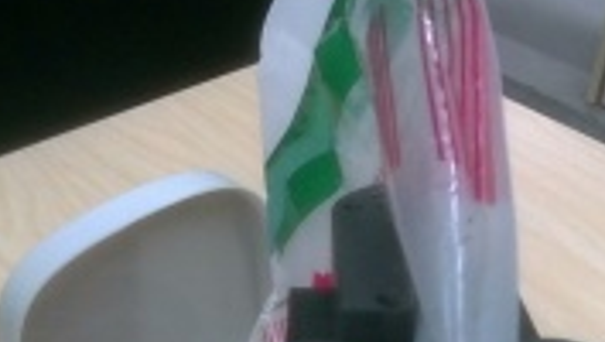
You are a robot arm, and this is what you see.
<question>how far past the open lid located at (131, 312) is pixel (258, 145), depth-wise
Answer in m. A rough figure will do. Reply in plain English.</question>
<answer>0.33 m more distance.</answer>
<question>Say how much deeper pixel (80, 193) sits than pixel (193, 213). Answer in m. A rough figure will do. Reply in plain English.</question>
<answer>0.29 m, approximately.</answer>
<question>Judge whether pixel (1, 237) lies more than 0.63 m away from the camera.</question>
<answer>nope</answer>
<question>Roughly how much farther back than pixel (121, 237) is pixel (217, 152) in m? A rough figure will do. Reply in plain English.</question>
<answer>It's 0.34 m deeper.</answer>
